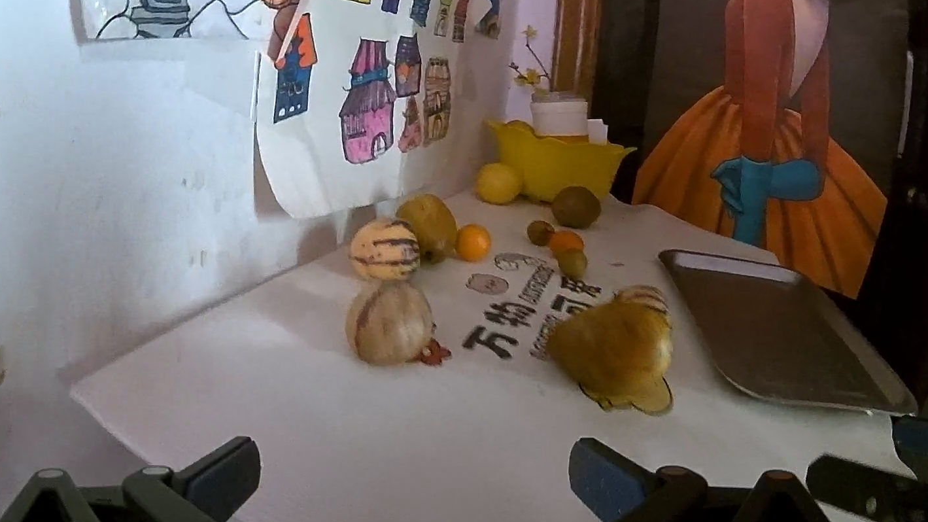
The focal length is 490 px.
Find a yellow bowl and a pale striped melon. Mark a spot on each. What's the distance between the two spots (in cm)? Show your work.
Yellow bowl: at (549, 164), depth ≈ 59.8 cm
Pale striped melon: at (386, 252), depth ≈ 34.1 cm
Difference across the image ≈ 25.4 cm
Depth difference = 59.8 − 34.1 = 25.7 cm
Total distance = √(difference across the image² + depth difference²) = √(25.4² + 25.7²) = 36.1 cm
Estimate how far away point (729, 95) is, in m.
0.736
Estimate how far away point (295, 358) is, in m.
0.264
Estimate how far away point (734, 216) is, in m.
0.831
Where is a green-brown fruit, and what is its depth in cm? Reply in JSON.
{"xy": [575, 208], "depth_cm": 55.0}
